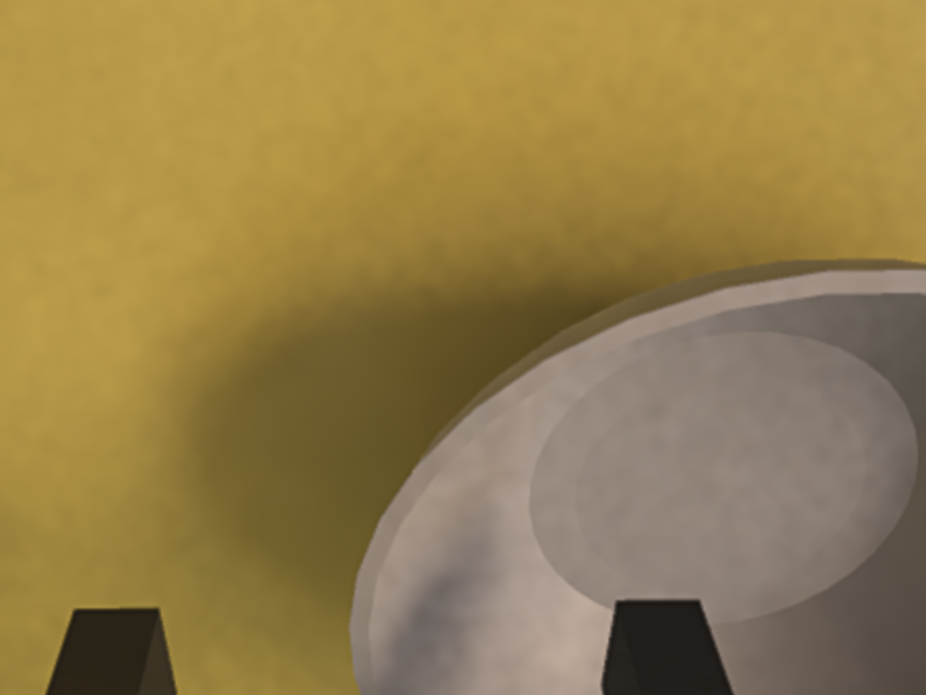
**Find the depth of the bowl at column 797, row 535.**
approximately 19.1 centimeters

**Do I correct left or right to get aligned with the bowl?**
right

